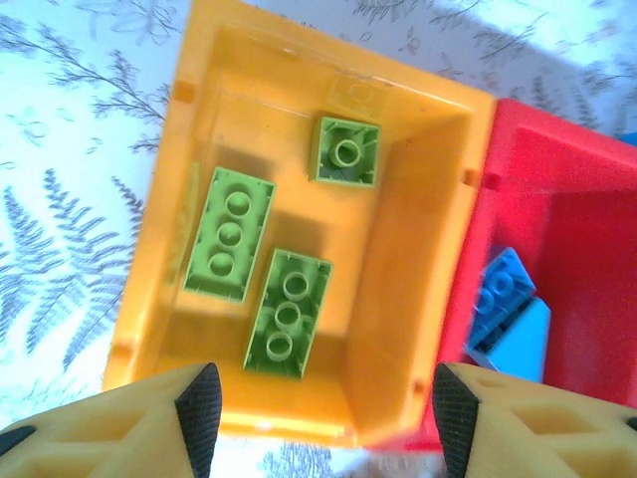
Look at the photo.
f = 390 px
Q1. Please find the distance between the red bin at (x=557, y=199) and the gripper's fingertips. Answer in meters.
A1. 0.224 meters

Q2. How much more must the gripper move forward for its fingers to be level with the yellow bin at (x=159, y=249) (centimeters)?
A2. 4.5 centimeters

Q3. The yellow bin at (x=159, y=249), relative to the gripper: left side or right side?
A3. left

